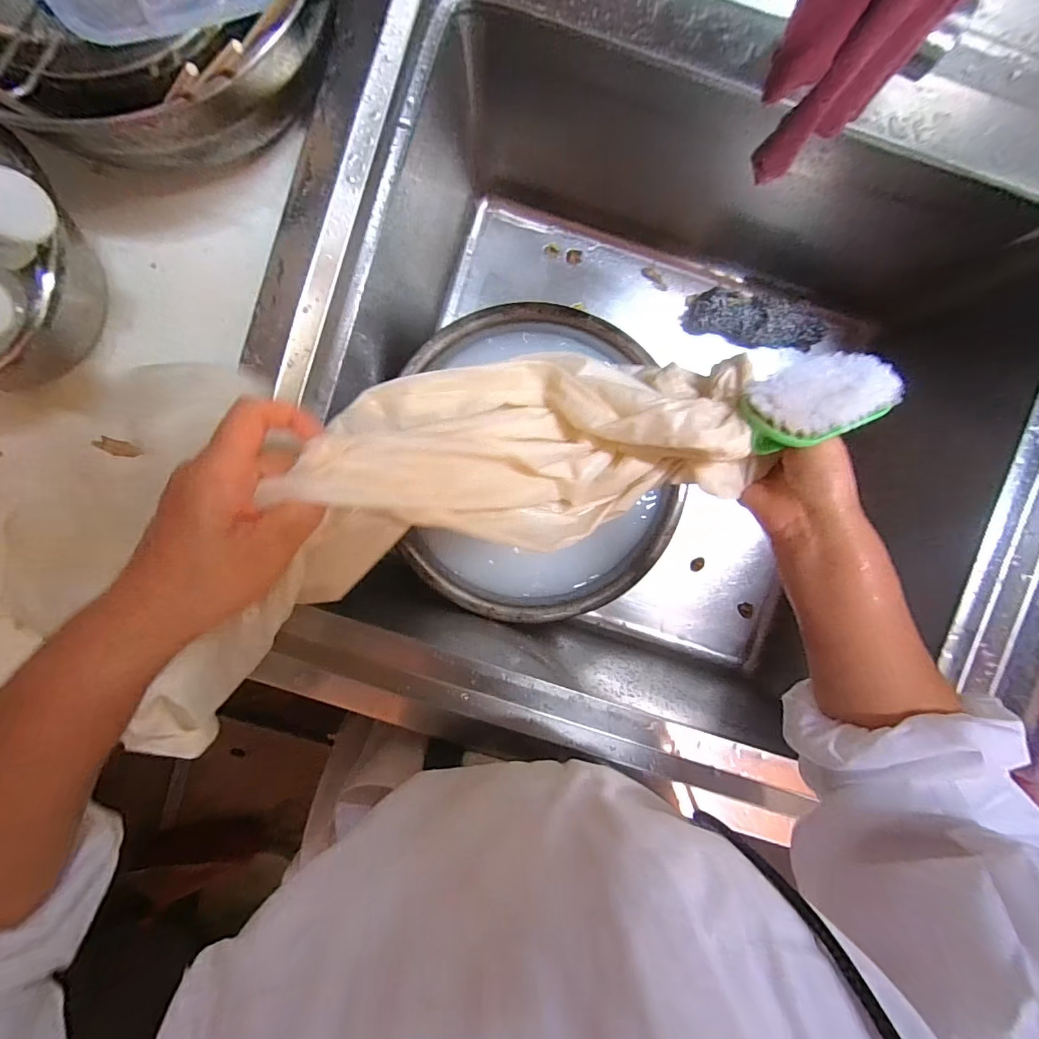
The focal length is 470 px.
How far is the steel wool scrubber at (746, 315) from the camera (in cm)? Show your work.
Opposite edges: (683, 312), (830, 330)
Real size across the line of sight ≈ 18.9 cm
Size in pixels = √((830 - 683)² + (330 - 312)²) = 148 px
Depth = focal length × real size / size in pixels = 470 × 18.9 / 148 = 60.0 cm
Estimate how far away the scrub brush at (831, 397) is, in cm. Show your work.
Opposite edges: (748, 425), (894, 370)
Real size across the line of sight ≈ 10.2 cm
Size in pixels = √((894 - 748)² + (425 - 370)²) = 156 px
Depth = focal length × real size / size in pixels = 470 × 10.2 / 156 = 30.7 cm
